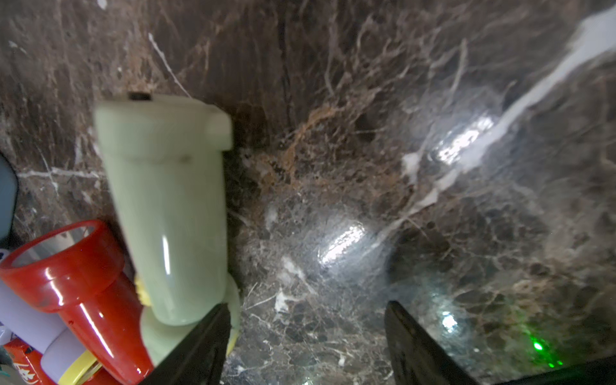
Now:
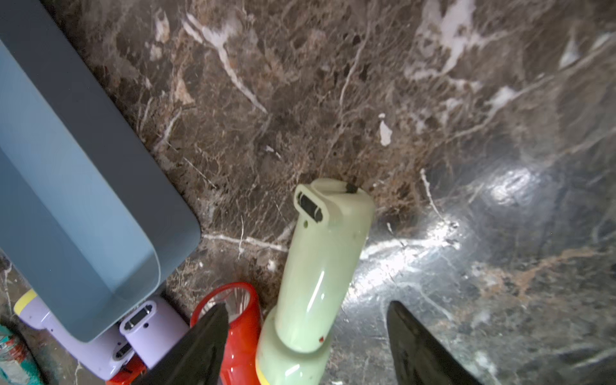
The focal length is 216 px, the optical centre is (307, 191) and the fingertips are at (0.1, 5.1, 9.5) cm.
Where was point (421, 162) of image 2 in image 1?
[144, 24]
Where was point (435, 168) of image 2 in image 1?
[160, 30]
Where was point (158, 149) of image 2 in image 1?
out of view
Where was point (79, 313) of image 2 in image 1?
out of view
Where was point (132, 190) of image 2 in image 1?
out of view
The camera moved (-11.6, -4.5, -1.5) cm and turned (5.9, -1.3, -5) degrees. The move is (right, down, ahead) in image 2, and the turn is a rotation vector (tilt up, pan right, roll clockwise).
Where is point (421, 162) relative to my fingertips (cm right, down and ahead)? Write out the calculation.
In image 1: (144, 24)
Lens distortion: small
With the camera's turn undone = (144, 24) rotated by (-5.9, 1.3, 5) degrees = (176, 47)
Shift in x = 176 − 421 = -245 px
Pixels from centre = 176 − 307 = -131 px
Depth = (focal length × move right − pixels from centre × move ahead) / shift = (216 × (-11.6) − (-131) × (-1.5)) / (-245) = (-2505.6 − 196.5) / (-245) = -2702.1 / (-245) = 11.0 cm
Right of the camera = (x − centre x) × depth / focal length = (421 − 307) × 11.0 / 216 = 5.8 cm
Down from the camera = (y − centre y) × depth / focal length = (162 − 191) × 11.0 / 216 = -1.5 cm
Offset = (right, down, depth) − fingertips = (5.8, -1.5, 11.0) − (0.1, 5.1, 9.5) = (5.7, -6.6, 1.5) cm
If I closed now, would that point be between the fingertips? no
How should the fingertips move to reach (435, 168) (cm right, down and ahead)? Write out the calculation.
In image 1: (160, 30)
Lens distortion: small
With the camera's turn undone = (160, 30) rotated by (-5.9, 1.3, 5) degrees = (189, 53)
Shift in x = 189 − 435 = -246 px
Pixels from centre = 189 − 307 = -118 px
Depth = (focal length × move right − pixels from centre × move ahead) / shift = (216 × (-11.6) − (-118) × (-1.5)) / (-246) = (-2505.6 − 177) / (-246) = -2682.6 / (-246) = 10.9 cm
Right of the camera = (x − centre x) × depth / focal length = (435 − 307) × 10.9 / 216 = 6.5 cm
Down from the camera = (y − centre y) × depth / focal length = (168 − 191) × 10.9 / 216 = -1.2 cm
Offset = (right, down, depth) − fingertips = (6.5, -1.2, 10.9) − (0.1, 5.1, 9.5) = (6.4, -6.3, 1.4) cm
If I closed now, would that point be between the fingertips? no
